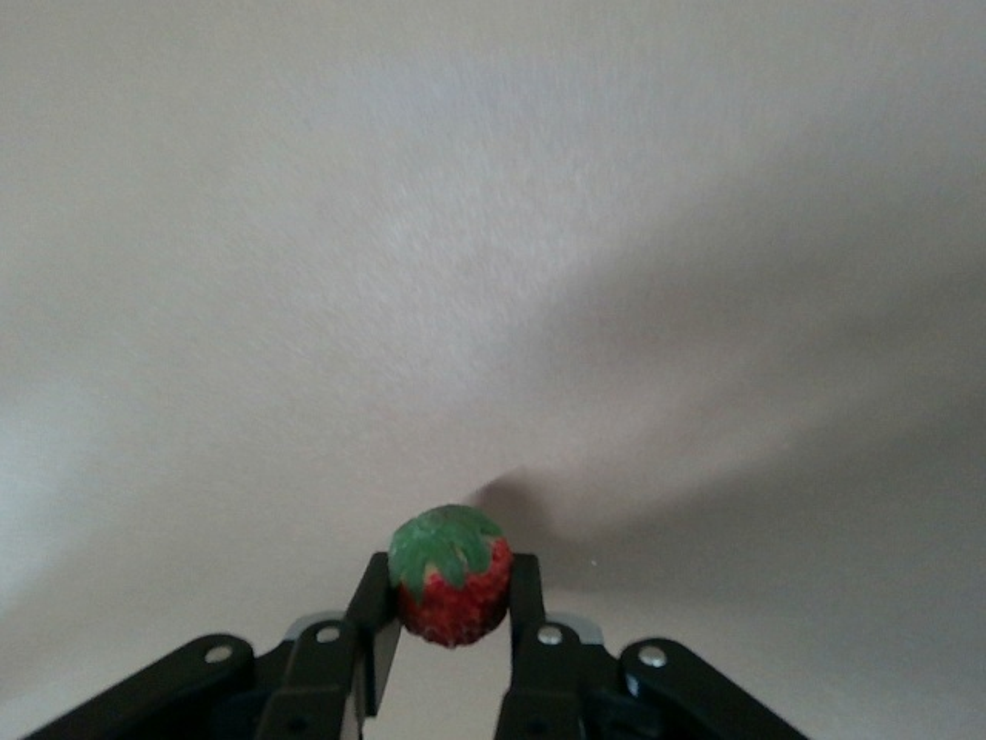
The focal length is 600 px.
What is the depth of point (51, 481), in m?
0.214
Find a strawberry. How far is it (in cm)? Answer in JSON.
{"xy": [450, 558], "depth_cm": 13.7}
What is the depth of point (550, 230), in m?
0.153
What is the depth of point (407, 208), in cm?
16.2
